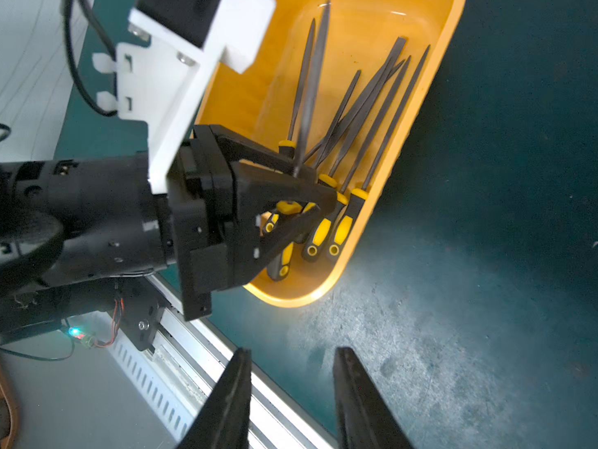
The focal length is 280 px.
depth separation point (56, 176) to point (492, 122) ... 100 millimeters
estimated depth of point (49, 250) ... 100 millimeters
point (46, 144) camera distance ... 461 millimeters
